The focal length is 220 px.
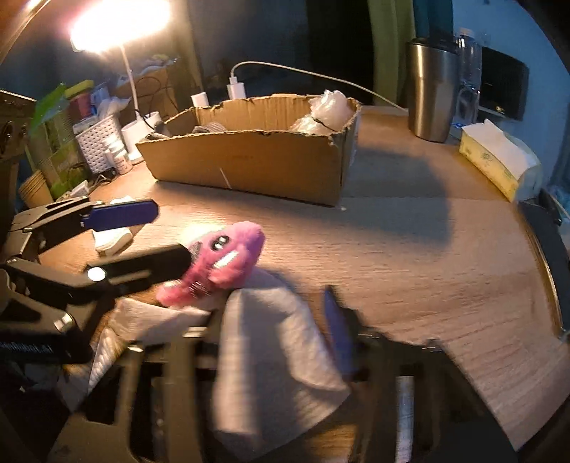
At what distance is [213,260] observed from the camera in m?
0.111

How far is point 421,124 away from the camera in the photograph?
0.837 ft

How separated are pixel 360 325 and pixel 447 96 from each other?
32.9 centimetres

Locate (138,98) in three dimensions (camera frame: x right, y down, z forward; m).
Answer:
(-0.311, -0.293, 0.332)

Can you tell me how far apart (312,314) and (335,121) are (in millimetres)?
179

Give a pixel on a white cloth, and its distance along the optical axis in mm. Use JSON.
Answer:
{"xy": [271, 342], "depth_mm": 104}

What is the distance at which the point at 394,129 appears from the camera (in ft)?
0.994

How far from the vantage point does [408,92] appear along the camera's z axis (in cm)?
24.9

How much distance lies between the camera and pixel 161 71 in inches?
12.83

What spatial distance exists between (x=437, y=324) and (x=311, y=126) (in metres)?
0.208

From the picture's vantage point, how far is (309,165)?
0.518 feet

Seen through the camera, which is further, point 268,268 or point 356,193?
point 356,193

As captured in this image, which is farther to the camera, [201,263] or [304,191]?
[304,191]

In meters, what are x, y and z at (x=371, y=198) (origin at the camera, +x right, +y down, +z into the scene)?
(0.081, -0.032, 0.188)

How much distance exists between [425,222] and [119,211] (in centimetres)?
23.9

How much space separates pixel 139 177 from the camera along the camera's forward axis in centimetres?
30.1

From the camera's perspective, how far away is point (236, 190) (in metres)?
0.224

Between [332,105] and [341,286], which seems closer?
[341,286]
